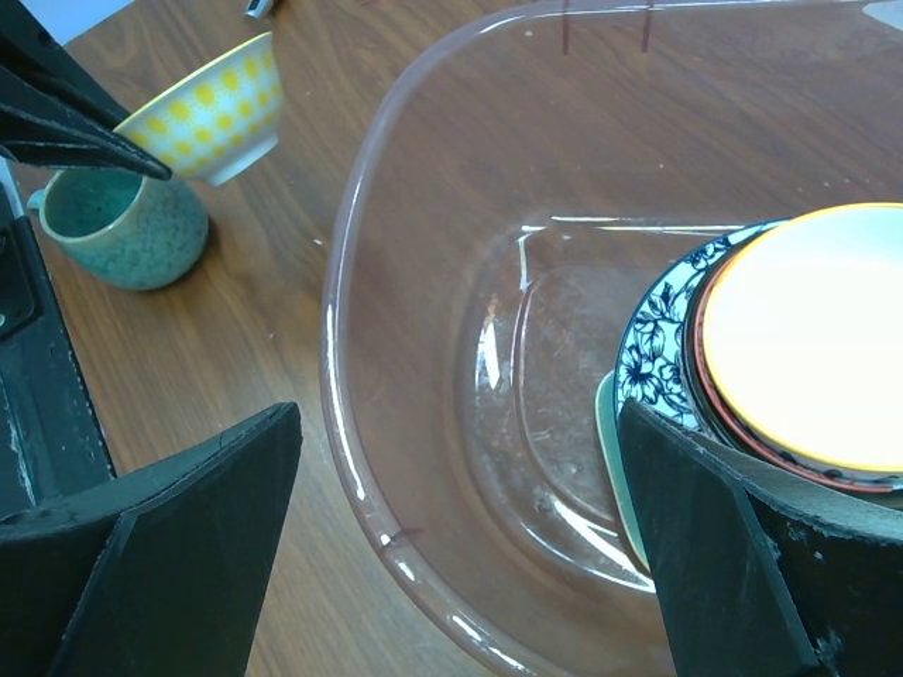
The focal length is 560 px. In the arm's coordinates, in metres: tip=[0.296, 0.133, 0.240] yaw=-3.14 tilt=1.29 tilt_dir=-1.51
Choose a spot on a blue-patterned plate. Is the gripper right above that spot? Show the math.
Blue-patterned plate: at (646, 367)
Spot straight below the gripper: (525, 514)
Gap right in the picture ≈ 0.074 m
Gap up in the picture ≈ 0.067 m
Picture right, in the arm's axes = (cos(yaw), sin(yaw)) = (cos(-3.14), sin(-3.14)) = (-1.000, -0.002)
Picture up, in the arm's axes = (-sin(yaw), cos(yaw)) = (0.002, -1.000)
Move = gap right × picture right + gap up × picture up = 0.074 × (-1.000, -0.002) + 0.067 × (0.002, -1.000) = (-0.074, -0.067) m
Target = tip + move = (0.296, 0.133) + (-0.074, -0.067) = (0.222, 0.066) m
Distance to move = √((-0.074)² + (-0.067)²) = 0.100 m
Lined up (within 0.02 m)? 0.100 ≥ 0.02, so no
